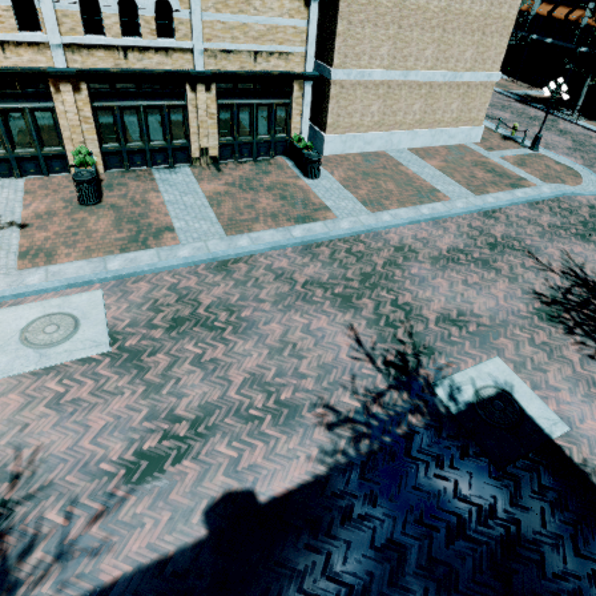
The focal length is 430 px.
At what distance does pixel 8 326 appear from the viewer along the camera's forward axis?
9792mm

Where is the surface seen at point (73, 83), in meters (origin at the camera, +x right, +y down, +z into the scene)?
(-6.68, -6.53, 13.06)

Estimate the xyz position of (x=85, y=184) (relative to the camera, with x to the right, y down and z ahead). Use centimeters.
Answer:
(-609, -338, 1290)

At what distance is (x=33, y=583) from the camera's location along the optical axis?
6476mm

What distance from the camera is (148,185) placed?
1467 cm

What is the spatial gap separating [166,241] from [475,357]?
8.71 metres

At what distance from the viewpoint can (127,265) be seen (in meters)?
11.4

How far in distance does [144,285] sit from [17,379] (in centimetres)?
319

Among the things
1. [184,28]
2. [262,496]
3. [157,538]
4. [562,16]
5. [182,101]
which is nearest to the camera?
[157,538]

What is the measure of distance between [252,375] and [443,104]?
53.7 feet

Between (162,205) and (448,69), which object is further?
(448,69)

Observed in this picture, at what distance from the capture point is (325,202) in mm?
14603

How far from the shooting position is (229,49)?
13893 millimetres

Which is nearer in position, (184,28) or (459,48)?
(184,28)

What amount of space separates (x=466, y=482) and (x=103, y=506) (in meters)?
5.87

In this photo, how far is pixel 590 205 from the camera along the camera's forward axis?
53.8 ft

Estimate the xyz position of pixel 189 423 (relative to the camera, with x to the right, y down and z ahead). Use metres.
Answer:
(-1.89, 2.21, 8.26)

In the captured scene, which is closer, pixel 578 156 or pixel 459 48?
pixel 459 48

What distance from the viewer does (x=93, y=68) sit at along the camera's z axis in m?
12.9

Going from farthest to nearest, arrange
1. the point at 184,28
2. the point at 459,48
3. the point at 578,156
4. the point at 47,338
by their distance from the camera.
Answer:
the point at 578,156, the point at 459,48, the point at 184,28, the point at 47,338

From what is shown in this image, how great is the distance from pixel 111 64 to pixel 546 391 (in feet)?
49.3

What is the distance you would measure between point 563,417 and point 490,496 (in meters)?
2.70

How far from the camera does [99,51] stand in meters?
12.7
